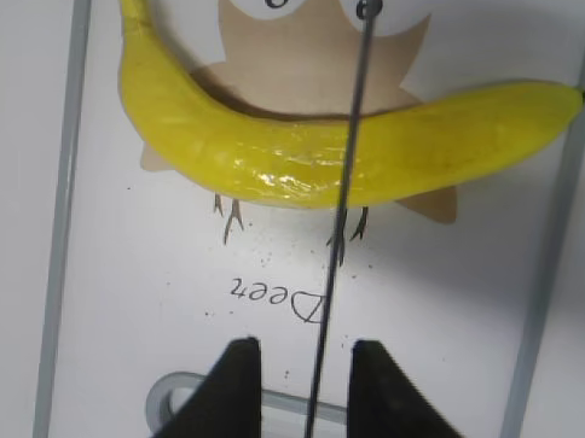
Measured from the camera, point (449, 288) is 26 centimetres away.
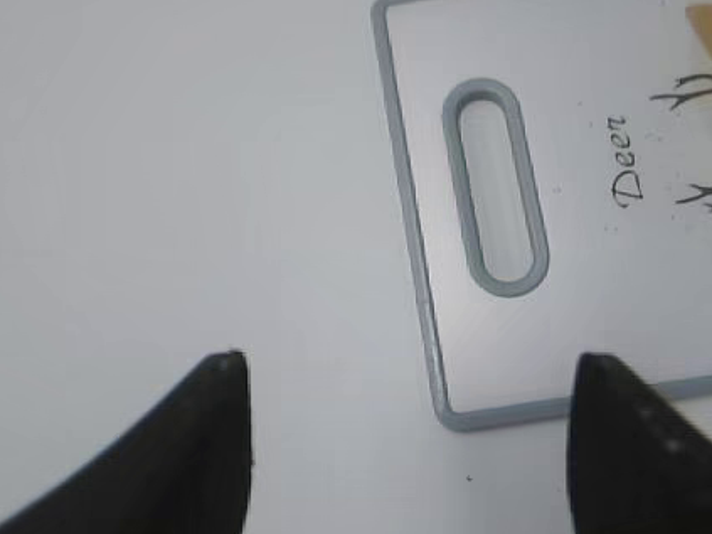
Measured from the camera, point (261, 253) is 43 centimetres away.
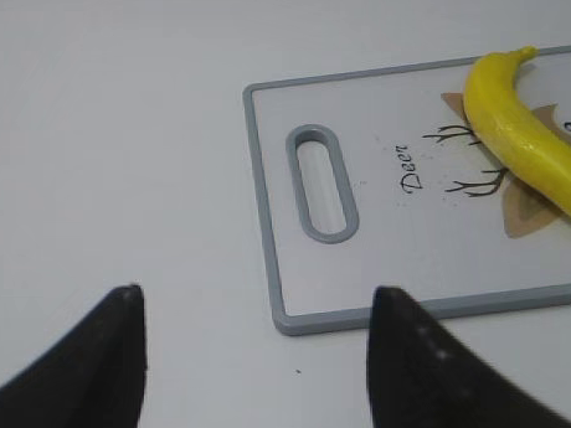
Measured from the camera, point (85, 271) is 41 centimetres away.
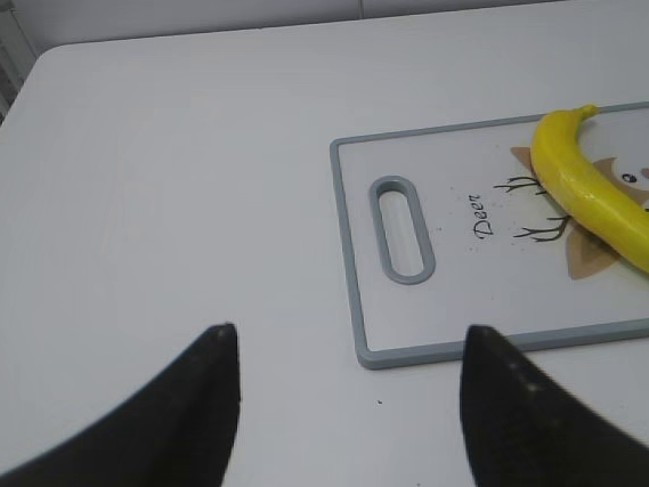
Measured from the camera, point (144, 323) is 42 centimetres away.
